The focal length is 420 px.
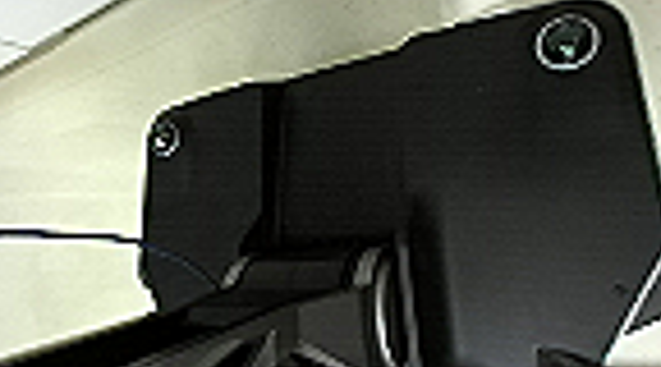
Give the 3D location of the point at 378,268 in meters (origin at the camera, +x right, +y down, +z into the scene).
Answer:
(0.044, 0.077, 0.376)

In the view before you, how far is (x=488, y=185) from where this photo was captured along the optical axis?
1.341 feet

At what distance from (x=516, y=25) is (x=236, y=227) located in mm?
408

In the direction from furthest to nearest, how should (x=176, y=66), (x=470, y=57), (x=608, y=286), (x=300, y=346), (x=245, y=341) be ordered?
(x=176, y=66) > (x=470, y=57) > (x=608, y=286) > (x=300, y=346) > (x=245, y=341)

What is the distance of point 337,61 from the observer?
821 millimetres

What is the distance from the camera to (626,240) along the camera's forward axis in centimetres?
35.7

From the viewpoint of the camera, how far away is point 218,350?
0.696 feet

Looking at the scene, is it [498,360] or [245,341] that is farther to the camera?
[498,360]

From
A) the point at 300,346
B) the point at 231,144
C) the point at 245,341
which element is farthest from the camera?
the point at 231,144

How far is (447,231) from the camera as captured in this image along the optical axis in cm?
41.5

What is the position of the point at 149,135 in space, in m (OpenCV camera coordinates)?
(-0.283, -0.076, 0.655)

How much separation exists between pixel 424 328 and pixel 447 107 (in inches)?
8.91

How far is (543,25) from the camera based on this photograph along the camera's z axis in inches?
15.78

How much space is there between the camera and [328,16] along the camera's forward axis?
2.741ft

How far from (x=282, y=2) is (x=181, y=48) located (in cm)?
29.6

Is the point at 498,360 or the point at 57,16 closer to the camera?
the point at 498,360

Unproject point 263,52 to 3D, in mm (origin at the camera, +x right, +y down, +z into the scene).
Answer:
(-144, -286, 899)

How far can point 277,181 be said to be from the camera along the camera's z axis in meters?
0.566

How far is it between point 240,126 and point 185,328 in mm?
338

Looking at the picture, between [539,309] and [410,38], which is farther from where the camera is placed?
[410,38]

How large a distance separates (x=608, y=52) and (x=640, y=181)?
0.404ft

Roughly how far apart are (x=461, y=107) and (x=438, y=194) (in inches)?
3.75

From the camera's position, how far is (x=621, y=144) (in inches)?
14.46
